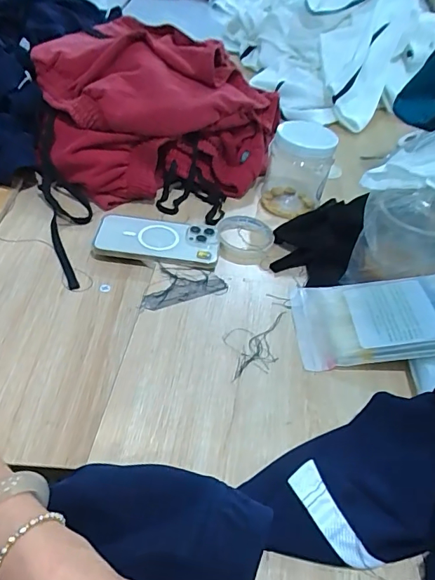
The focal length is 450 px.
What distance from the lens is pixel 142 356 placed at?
43.4 centimetres

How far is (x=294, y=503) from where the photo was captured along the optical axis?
339 mm

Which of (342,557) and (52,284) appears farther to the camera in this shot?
(52,284)

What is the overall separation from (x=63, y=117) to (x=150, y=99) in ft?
0.428

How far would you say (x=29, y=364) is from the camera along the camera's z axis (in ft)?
1.501

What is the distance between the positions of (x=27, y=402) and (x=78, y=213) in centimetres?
30.3

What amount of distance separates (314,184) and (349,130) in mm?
354

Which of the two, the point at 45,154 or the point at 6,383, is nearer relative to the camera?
the point at 6,383

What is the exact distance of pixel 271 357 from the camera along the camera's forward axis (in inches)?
17.74

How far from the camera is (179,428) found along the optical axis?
0.387m

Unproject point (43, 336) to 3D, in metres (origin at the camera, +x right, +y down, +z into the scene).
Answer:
(-0.191, 0.051, 0.492)

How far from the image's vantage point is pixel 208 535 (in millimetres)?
265

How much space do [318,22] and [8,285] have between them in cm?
101.0

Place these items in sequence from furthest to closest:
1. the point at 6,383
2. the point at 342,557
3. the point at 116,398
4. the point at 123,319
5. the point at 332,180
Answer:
the point at 332,180
the point at 123,319
the point at 6,383
the point at 116,398
the point at 342,557

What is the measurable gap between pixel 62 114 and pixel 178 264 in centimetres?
30.6

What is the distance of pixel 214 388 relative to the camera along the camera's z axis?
419 millimetres

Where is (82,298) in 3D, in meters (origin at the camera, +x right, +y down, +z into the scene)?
(-0.163, 0.011, 0.540)

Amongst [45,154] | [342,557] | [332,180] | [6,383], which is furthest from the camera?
[332,180]

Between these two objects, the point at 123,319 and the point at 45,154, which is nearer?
the point at 123,319

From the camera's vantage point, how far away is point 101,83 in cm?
66.3

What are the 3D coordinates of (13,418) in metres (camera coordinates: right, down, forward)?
(-0.188, 0.118, 0.415)

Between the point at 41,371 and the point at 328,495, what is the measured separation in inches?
11.65

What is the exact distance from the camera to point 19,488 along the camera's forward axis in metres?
0.261
